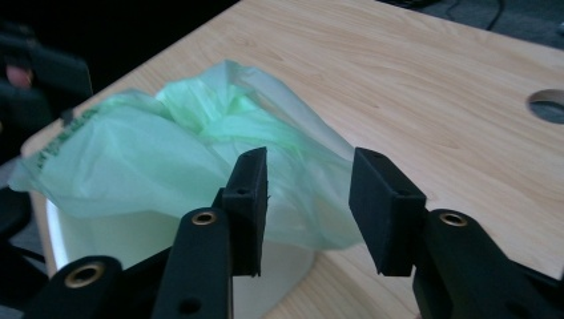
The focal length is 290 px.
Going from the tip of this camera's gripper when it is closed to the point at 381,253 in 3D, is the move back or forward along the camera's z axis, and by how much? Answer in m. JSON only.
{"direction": "back", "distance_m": 0.034}

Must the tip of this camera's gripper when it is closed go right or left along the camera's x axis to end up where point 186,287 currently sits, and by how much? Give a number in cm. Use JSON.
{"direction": "left", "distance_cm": 2.6}

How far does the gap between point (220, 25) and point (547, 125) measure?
52.2 centimetres

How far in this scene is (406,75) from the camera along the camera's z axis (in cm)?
36.9

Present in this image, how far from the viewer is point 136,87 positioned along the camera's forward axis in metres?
0.505

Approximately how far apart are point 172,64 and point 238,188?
0.515m

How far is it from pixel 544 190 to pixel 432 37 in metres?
0.244

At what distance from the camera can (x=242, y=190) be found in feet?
0.248

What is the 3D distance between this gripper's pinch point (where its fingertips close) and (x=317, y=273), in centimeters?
17.6

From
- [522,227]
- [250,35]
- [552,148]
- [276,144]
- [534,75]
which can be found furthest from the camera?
[250,35]

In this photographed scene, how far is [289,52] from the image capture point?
456mm

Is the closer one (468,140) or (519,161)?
(519,161)

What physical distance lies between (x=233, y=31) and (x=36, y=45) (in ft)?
1.231

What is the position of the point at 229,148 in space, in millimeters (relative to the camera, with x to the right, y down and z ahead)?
(-30, -6, 167)

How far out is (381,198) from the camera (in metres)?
0.079

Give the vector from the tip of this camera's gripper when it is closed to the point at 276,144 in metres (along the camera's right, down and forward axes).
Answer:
(-0.012, -0.015, 0.050)

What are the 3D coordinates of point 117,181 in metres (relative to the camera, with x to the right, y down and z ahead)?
(-0.086, 0.012, 0.152)

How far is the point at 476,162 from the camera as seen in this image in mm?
281

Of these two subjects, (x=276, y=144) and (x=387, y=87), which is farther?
(x=387, y=87)

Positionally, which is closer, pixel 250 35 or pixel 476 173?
pixel 476 173

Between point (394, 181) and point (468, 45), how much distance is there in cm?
39.4

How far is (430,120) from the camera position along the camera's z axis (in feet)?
1.055

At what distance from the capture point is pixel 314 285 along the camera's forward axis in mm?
253

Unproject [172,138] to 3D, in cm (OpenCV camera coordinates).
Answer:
(-6.2, -1.2, 16.5)

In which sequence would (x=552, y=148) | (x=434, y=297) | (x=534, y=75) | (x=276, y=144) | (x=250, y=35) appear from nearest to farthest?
(x=434, y=297) < (x=276, y=144) < (x=552, y=148) < (x=534, y=75) < (x=250, y=35)

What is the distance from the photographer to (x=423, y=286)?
68 mm
